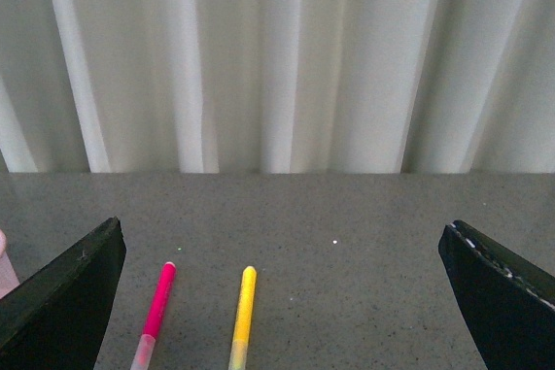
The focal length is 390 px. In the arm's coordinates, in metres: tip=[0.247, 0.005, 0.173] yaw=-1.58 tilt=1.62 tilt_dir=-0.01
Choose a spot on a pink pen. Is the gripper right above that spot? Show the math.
Pink pen: at (162, 290)
Going straight down, the gripper lands: below the picture
Error right in the picture ≈ -0.105 m
Error up in the picture ≈ 0.222 m
Picture right, in the arm's axes = (cos(yaw), sin(yaw)) = (cos(-1.58), sin(-1.58)) = (-0.009, -1.000)
Picture up, in the arm's axes = (-sin(yaw), cos(yaw)) = (1.000, -0.009)
Move = error right · picture right + error up · picture up = -0.105 · (-0.009, -1.000) + 0.222 · (1.000, -0.009) = (0.223, 0.103) m
New position = tip + move = (0.247, 0.005) + (0.223, 0.103) = (0.470, 0.108) m
Length of the move = √(0.223² + 0.103²) = 0.246 m
Lined up (within 0.02 m)? 0.246 ≥ 0.02, so no
